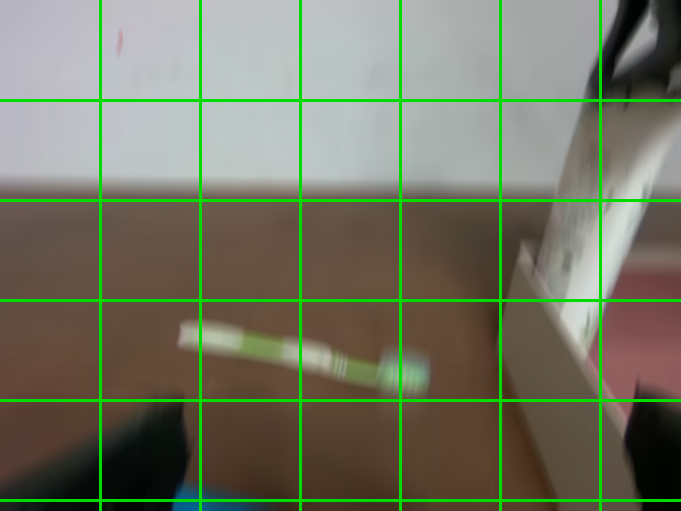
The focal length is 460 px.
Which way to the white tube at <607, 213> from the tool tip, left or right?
Right.

